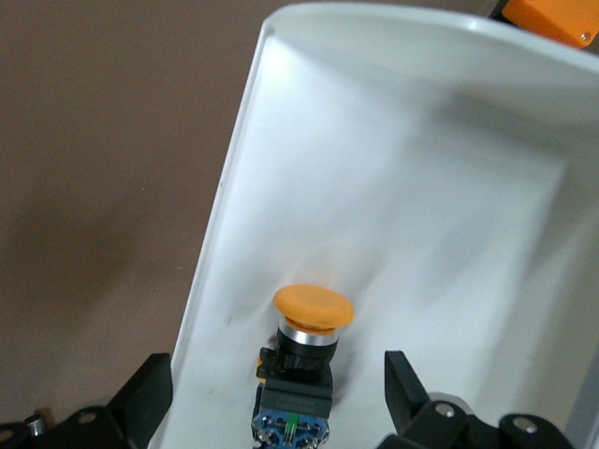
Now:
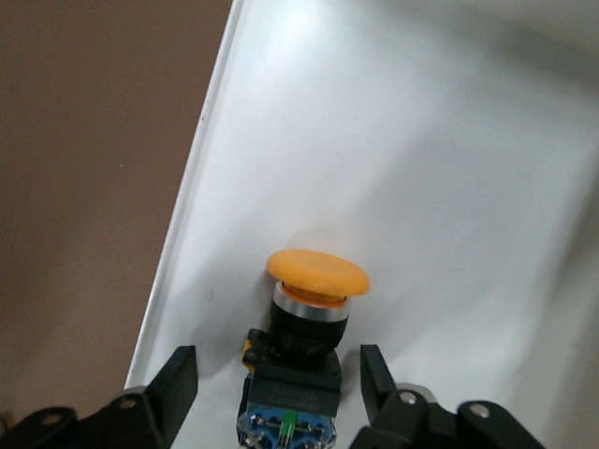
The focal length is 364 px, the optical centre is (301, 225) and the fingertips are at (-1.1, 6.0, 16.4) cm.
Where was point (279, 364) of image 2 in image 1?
[284, 378]
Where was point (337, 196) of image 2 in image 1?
[330, 239]
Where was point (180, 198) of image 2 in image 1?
[204, 246]
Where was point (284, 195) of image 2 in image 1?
[287, 239]
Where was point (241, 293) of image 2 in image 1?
[253, 317]
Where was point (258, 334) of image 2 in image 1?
[267, 352]
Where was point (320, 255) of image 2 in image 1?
[316, 289]
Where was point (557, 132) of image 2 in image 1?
[512, 182]
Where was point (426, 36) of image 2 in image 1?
[385, 103]
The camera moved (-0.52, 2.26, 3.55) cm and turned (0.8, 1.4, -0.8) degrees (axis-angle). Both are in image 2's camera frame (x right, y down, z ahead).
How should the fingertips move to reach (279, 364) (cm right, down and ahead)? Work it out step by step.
Match in image 1: (284, 378)
Lens distortion: small
Without the rotation = (284, 378) rotated by (-0.8, -1.4, 0.8) degrees = (273, 384)
Parallax in y = 384 − 364 = 20 px
Pixels from centre = 384 − 225 = 159 px
Depth = (focal length × move down − pixels from centre × move ahead) / parallax = (364 × 2.26 − 159 × 3.55) / 20 = (822.64 − 564.45) / 20 = 258.19 / 20 = 12.9 cm
Right of the camera = (x − centre x) × depth / focal length = (279 − 301) × 12.9 / 364 = -0.8 cm
Down from the camera = (y − centre y) × depth / focal length = (364 − 225) × 12.9 / 364 = 4.9 cm
From the fingertips = (right, down, depth) − fingertips = (-0.8, 4.9, 12.9) − (-1.1, 6.0, 16.4) = (0.3, -1.1, -3.5) cm
Would the fingertips close on that exact spot? maybe
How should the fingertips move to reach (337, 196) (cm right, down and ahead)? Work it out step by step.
Match in image 1: (330, 239)
Lens distortion: small
Without the rotation = (330, 239) rotated by (-0.8, -1.4, 0.8) degrees = (321, 244)
Parallax in y = 244 − 196 = 48 px
Pixels from centre = 244 − 225 = 19 px
Depth = (focal length × move down − pixels from centre × move ahead) / parallax = (364 × 2.26 − 19 × 3.55) / 48 = (822.64 − 67.45) / 48 = 755.19 / 48 = 15.7 cm
Right of the camera = (x − centre x) × depth / focal length = (337 − 301) × 15.7 / 364 = 1.6 cm
Down from the camera = (y − centre y) × depth / focal length = (196 − 225) × 15.7 / 364 = -1.3 cm
From the fingertips = (right, down, depth) − fingertips = (1.6, -1.3, 15.7) − (-1.1, 6.0, 16.4) = (2.7, -7.3, -0.7) cm
Would the fingertips close on that exact spot? no
